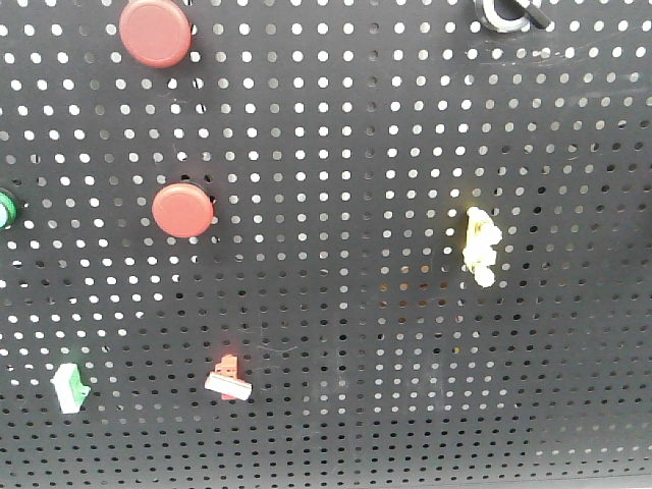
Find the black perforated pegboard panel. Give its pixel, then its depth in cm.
(341, 151), 34.2 cm
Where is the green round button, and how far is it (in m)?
(8, 206), 0.332 m
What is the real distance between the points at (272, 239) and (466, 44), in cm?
18.5
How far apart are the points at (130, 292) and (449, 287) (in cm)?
24.7
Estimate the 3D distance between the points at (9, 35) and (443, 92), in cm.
26.8
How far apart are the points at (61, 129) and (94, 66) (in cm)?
4.8
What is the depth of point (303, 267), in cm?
38.2
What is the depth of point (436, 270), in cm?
38.9
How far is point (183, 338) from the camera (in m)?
0.40
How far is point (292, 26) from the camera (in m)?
0.31
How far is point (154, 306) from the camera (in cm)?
38.7
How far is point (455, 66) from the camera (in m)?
0.32
